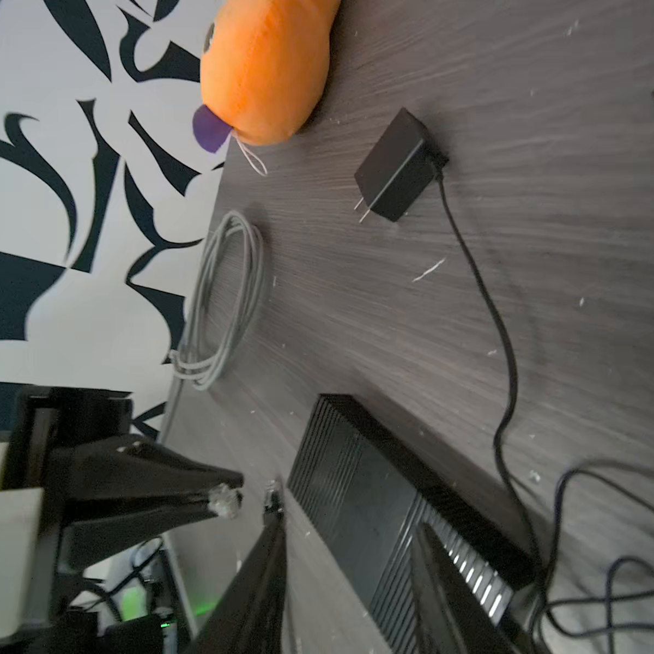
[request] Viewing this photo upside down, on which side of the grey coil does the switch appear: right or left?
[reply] left
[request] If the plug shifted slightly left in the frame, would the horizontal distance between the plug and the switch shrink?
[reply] no
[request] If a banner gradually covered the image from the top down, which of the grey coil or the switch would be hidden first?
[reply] the grey coil
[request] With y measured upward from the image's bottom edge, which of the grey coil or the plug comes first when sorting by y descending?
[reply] the grey coil
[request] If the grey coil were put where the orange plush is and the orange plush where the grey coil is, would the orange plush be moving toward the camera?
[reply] no
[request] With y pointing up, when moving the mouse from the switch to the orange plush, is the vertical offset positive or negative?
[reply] positive
